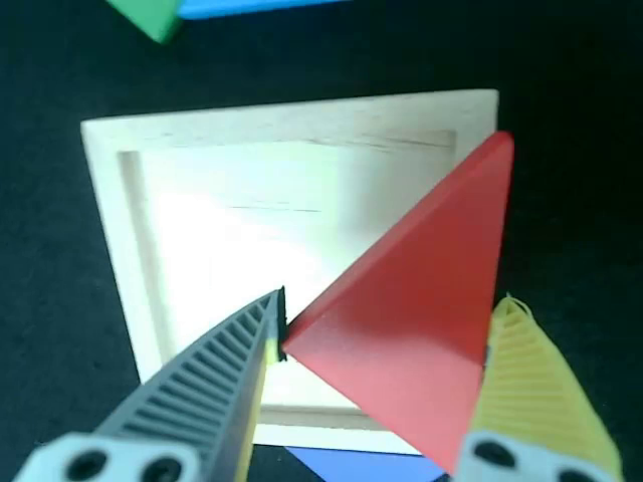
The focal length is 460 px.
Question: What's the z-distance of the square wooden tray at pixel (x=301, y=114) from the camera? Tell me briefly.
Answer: Somewhere near 13.2 centimetres.

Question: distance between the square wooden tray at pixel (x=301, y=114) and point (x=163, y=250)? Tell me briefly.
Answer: 6.7 centimetres or so.

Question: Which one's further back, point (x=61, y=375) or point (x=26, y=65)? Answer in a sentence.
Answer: It's point (x=61, y=375).

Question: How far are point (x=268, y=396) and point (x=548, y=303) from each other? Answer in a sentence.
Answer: I'd say 10.1 centimetres.

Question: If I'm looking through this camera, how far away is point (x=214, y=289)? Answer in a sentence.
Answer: The depth is 16.0 centimetres.

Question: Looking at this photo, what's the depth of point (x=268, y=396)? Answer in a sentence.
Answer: It's roughly 17.0 centimetres from the lens.

